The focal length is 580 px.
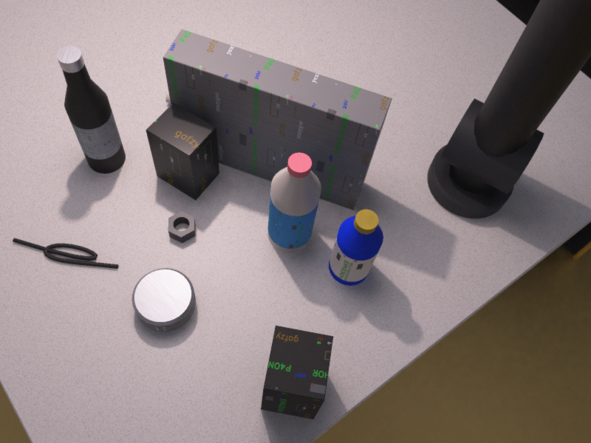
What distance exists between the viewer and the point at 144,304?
0.795 meters

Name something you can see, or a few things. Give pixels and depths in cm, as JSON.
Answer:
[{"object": "bottle", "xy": [293, 204], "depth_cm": 76.5}, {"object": "box", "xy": [184, 150], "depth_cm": 81.4}]

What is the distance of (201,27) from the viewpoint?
1096 mm

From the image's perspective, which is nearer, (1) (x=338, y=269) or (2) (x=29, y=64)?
(1) (x=338, y=269)

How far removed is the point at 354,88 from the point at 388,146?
9.41 inches

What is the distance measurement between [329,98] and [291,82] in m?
0.055

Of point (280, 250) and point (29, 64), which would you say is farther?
point (29, 64)

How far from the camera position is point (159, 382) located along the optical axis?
0.781 m

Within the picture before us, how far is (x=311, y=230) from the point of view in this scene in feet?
2.823

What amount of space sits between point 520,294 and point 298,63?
1120 millimetres

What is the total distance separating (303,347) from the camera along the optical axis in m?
0.693

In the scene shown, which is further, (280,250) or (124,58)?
(124,58)

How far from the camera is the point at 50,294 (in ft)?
2.716

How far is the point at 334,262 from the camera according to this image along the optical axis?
33.08 inches

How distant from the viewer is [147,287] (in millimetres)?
807

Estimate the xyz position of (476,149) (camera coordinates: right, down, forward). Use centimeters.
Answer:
(26.1, -10.4, 83.8)

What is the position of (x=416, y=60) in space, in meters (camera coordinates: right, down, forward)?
(0.228, -0.303, 1.098)

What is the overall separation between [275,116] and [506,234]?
0.422m
